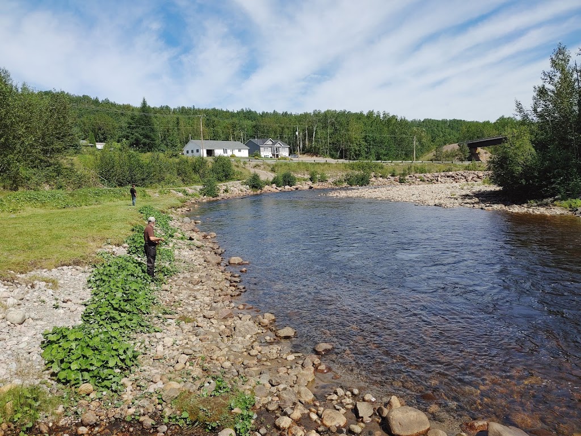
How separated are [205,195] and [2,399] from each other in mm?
53657

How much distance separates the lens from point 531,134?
1805 inches

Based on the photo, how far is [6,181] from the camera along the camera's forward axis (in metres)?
37.2

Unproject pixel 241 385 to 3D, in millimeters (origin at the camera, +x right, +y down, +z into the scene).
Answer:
(-1300, 4440, 9422)

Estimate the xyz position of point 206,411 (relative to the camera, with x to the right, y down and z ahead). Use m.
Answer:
(-1.94, 4.45, 8.20)

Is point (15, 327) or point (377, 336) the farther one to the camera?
point (377, 336)

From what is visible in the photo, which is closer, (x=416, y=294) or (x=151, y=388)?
(x=151, y=388)

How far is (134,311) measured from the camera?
12.0 meters

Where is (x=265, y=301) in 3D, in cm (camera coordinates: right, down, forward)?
(-112, 376, 1609)

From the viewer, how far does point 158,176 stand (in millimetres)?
63188

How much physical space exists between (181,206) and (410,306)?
36318 millimetres

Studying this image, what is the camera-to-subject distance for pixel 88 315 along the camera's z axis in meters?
11.3

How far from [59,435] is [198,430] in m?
2.79

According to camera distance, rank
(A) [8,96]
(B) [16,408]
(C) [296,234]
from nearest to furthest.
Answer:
(B) [16,408]
(C) [296,234]
(A) [8,96]

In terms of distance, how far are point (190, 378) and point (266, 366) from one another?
227cm

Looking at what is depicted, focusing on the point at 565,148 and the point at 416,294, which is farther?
the point at 565,148

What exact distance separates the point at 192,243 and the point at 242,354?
49.3 feet

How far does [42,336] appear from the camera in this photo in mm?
10078

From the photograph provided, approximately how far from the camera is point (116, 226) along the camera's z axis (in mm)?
24188

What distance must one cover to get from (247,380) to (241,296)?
7.29 meters

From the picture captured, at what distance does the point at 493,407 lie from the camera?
8898mm

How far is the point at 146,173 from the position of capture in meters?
60.5

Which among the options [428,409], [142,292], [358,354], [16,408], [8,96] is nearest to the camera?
[16,408]
